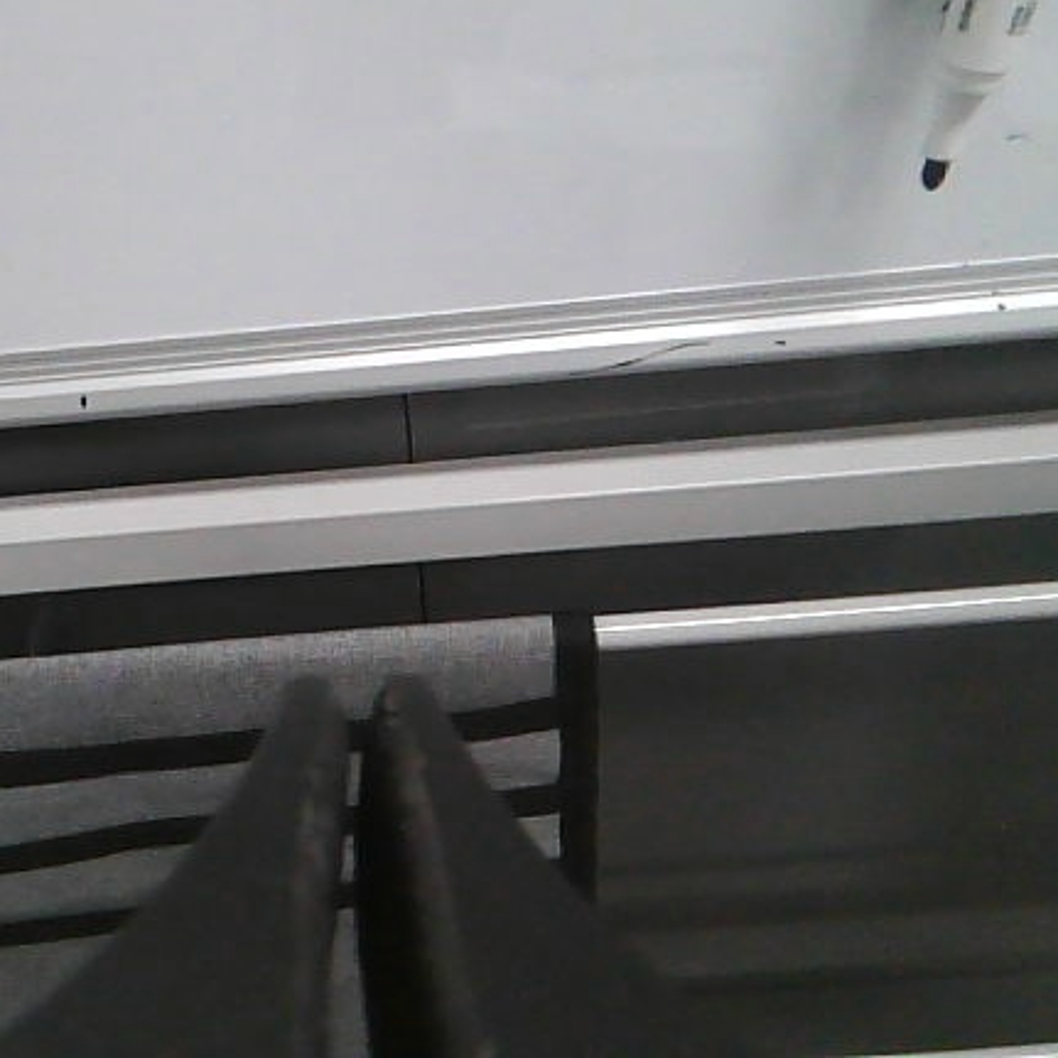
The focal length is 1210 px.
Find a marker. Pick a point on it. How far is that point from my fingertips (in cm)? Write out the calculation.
Where the fingertips would meet: at (350, 763), depth: about 11.6 cm
Marker: at (988, 38), depth: about 22.0 cm
Ahead = object depth - fingertip depth = 22.0 - 11.6 = 10.4 cm
Right of the fingertips: about 11.4 cm
Down from the fingertips: about -10.2 cm
Total distance = sqrt(ahead^2 + right^2 + down^2) = sqrt(10.4^2 + 11.4^2 + (-10.2)^2) = 18.5 cm
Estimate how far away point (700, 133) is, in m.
0.258
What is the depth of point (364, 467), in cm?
31.7
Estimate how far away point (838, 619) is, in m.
0.340
